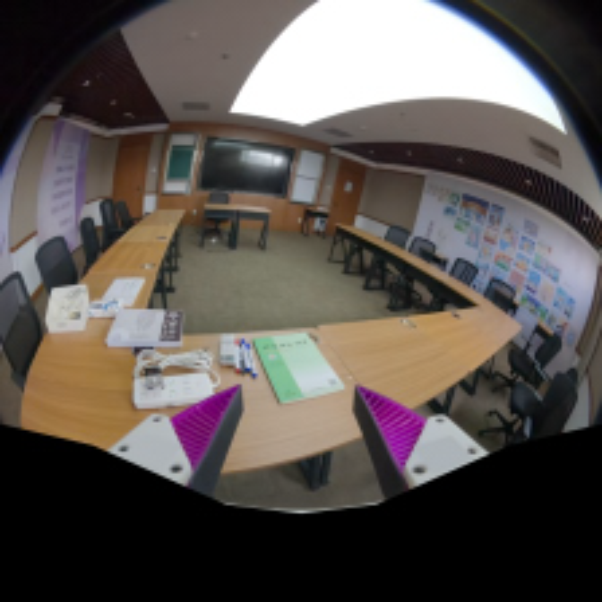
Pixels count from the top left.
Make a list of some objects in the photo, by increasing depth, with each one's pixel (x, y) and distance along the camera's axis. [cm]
white power strip: [192, 388]; 52.1 cm
white book: [133, 326]; 65.6 cm
green notebook: [296, 369]; 70.1 cm
white book: [127, 291]; 85.9 cm
black office chair: [122, 213]; 239.4 cm
black office chair: [460, 270]; 297.9 cm
black office chair: [401, 291]; 350.8 cm
wooden door: [135, 149]; 351.4 cm
black office chair: [216, 197]; 429.3 cm
black office chair: [396, 235]; 433.9 cm
black television screen: [227, 165]; 467.5 cm
whiteboard: [305, 189]; 580.6 cm
wooden door: [350, 178]; 624.9 cm

